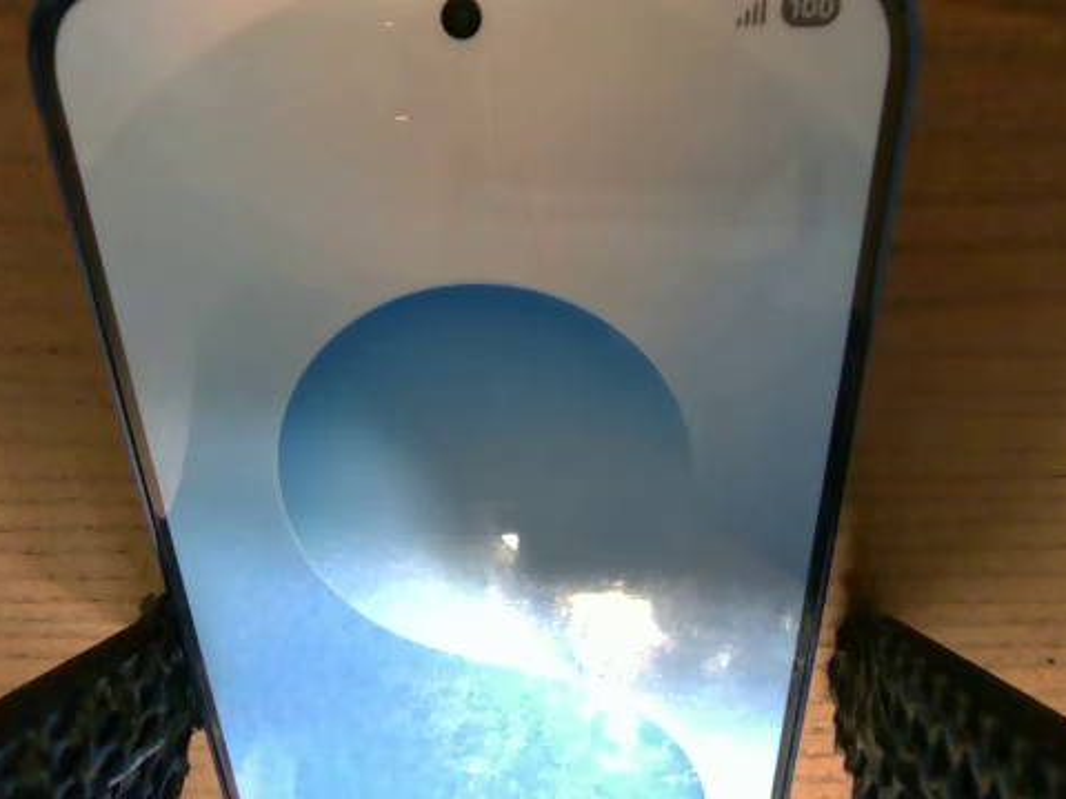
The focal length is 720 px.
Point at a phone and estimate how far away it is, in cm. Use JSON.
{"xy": [483, 229], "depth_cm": 6.6}
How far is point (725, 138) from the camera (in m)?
0.062
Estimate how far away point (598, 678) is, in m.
0.089
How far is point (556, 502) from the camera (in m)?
0.078
